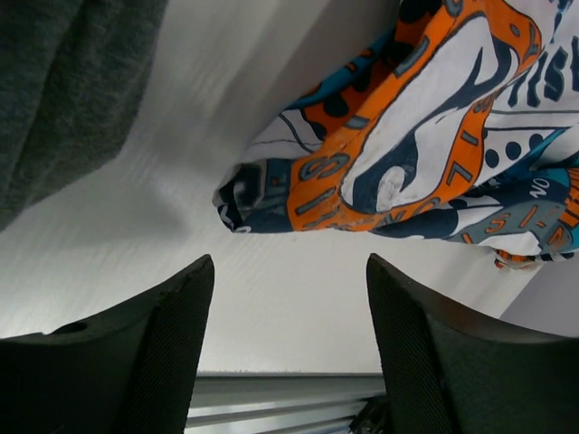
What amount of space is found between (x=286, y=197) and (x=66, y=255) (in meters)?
0.085

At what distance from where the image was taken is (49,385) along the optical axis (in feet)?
0.174

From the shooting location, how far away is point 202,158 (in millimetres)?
141

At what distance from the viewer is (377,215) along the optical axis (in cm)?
17.8

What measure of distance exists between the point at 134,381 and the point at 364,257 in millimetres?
201

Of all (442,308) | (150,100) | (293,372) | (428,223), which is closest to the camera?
(442,308)

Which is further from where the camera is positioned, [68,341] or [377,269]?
[377,269]

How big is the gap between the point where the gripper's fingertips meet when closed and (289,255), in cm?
5.7

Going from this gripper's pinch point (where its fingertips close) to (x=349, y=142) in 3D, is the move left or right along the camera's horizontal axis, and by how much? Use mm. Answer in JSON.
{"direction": "right", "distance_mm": 24}

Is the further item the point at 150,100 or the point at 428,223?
the point at 428,223

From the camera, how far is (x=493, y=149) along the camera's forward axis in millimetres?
213

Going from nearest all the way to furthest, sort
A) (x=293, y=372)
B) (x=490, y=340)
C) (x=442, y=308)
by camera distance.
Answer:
1. (x=490, y=340)
2. (x=442, y=308)
3. (x=293, y=372)

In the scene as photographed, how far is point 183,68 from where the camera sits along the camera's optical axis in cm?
11.9

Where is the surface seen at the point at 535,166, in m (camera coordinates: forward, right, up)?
(0.259, 0.181, 0.037)

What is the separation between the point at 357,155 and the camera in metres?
0.140

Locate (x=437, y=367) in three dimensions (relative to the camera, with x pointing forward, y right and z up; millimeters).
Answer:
(76, 32, -33)

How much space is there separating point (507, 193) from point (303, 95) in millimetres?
172

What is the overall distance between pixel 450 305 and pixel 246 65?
106 millimetres

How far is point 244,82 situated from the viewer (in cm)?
13.4

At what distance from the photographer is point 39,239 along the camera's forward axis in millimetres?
122

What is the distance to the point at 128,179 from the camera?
0.129 meters

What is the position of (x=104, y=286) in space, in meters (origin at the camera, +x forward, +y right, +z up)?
(0.147, -0.078, -0.029)

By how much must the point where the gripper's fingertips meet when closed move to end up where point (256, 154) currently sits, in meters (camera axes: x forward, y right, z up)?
(-0.011, -0.012, 0.042)

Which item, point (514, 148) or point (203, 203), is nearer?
point (203, 203)

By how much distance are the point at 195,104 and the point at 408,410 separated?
120 millimetres

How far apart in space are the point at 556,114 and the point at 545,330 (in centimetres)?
64.4

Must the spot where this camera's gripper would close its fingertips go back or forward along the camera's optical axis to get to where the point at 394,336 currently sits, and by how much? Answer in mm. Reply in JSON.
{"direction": "back", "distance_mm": 42}
